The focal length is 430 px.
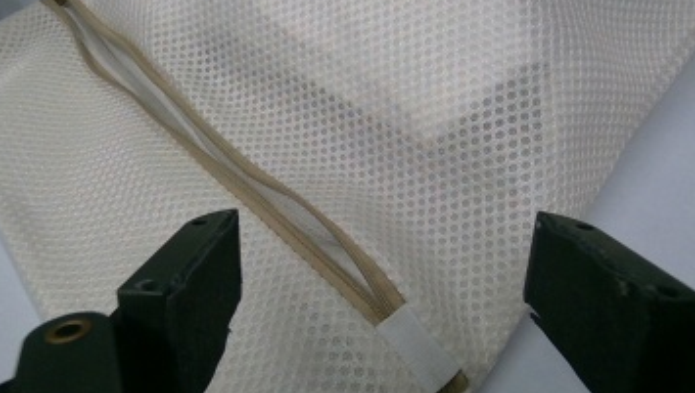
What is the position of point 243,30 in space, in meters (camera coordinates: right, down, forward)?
(-0.044, -0.071, 0.182)

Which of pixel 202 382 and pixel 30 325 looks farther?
pixel 30 325

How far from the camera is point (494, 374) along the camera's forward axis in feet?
0.437

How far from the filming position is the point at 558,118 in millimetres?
149

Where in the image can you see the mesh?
(398, 116)

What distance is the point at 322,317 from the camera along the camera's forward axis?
0.135 m

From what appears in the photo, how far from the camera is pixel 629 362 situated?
2.63 inches

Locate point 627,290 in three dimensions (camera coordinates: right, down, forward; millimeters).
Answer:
(45, 15, 68)

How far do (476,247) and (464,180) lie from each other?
0.024 m

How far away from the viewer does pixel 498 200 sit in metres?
0.147

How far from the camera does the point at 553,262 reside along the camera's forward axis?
0.087 metres

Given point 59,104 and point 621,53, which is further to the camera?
point 59,104

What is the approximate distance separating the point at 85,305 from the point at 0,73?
16.1 cm

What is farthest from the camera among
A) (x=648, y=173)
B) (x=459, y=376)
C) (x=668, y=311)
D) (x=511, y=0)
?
(x=648, y=173)

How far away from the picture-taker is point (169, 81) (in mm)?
198

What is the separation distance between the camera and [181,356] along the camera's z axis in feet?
0.216

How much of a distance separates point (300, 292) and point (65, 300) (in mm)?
85

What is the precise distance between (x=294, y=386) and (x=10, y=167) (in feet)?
0.544
